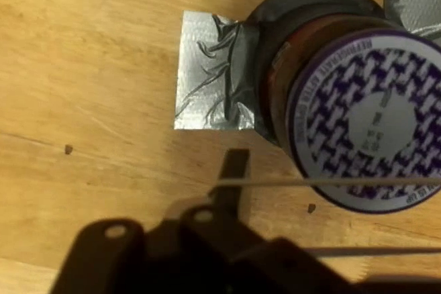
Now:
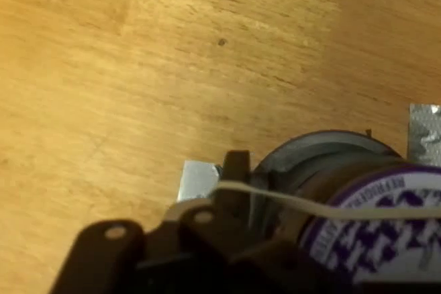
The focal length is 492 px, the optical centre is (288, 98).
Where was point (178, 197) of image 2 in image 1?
[181, 45]
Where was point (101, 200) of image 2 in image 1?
[113, 47]
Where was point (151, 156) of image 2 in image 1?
[153, 8]
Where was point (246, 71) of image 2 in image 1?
out of view
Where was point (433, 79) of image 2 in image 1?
out of view
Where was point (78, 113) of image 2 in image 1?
out of view
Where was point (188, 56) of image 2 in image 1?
out of view
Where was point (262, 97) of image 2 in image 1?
out of view
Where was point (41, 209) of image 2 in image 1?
[62, 57]
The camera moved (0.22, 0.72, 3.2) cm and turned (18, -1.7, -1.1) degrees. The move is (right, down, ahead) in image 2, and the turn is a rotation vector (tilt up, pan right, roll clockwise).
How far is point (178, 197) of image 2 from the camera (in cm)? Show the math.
Match in image 1: (181, 45)
Lens distortion: small
Without the rotation = (181, 45) rotated by (-18, 1.7, 1.1) degrees = (194, 199)
Shift in x = 194 − 178 = 16 px
Pixels from centre = 194 − 288 = -94 px
Depth = (focal length × move right − pixels from centre × move ahead) ÷ shift = (492 × 0.22 − (-94) × 3.2) ÷ 16 = (108.24 − (-300.8)) ÷ 16 = 409.04 ÷ 16 = 25.6 cm
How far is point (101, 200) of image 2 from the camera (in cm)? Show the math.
Match in image 1: (113, 47)
Lens distortion: small
Without the rotation = (113, 47) rotated by (-18, 1.7, 1.1) degrees = (126, 200)
Shift in x = 126 − 101 = 25 px
Pixels from centre = 126 − 288 = -162 px
Depth = (focal length × move right − pixels from centre × move ahead) ÷ shift = (492 × 0.22 − (-162) × 3.2) ÷ 25 = (108.24 − (-518.4)) ÷ 25 = 626.64 ÷ 25 = 25.1 cm
